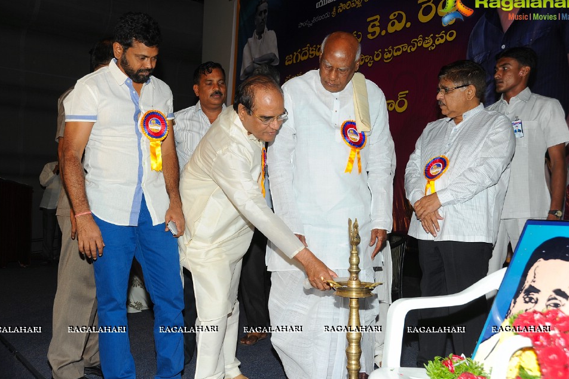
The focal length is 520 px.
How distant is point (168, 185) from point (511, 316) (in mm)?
1572

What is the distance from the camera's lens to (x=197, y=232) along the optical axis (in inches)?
90.6

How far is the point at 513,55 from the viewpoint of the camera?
3302 mm

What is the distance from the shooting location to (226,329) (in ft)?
8.06

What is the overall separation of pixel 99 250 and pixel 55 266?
5441 mm

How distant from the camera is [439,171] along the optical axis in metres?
2.65

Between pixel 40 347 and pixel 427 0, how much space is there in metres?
3.89

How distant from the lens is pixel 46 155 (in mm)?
7583

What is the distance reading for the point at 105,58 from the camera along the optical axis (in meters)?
2.74

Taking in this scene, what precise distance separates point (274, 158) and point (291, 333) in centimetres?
83

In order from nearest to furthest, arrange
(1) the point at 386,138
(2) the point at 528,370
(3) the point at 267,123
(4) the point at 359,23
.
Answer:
(2) the point at 528,370, (3) the point at 267,123, (1) the point at 386,138, (4) the point at 359,23

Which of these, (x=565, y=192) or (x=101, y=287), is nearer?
(x=101, y=287)

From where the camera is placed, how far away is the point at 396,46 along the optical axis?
4.60m

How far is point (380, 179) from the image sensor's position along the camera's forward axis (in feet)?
8.47

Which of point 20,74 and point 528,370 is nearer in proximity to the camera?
point 528,370

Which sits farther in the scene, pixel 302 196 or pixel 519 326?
pixel 302 196

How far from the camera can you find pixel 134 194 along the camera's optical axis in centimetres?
230

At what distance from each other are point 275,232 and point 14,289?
4222 millimetres

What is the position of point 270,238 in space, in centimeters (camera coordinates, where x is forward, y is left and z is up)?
(211, 6, -20)

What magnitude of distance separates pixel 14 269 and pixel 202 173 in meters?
5.35

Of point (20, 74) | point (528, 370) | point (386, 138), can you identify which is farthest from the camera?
point (20, 74)

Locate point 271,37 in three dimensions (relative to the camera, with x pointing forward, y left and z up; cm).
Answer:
(603, 16, 177)

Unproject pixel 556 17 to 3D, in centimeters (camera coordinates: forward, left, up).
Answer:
(351, -184, 116)
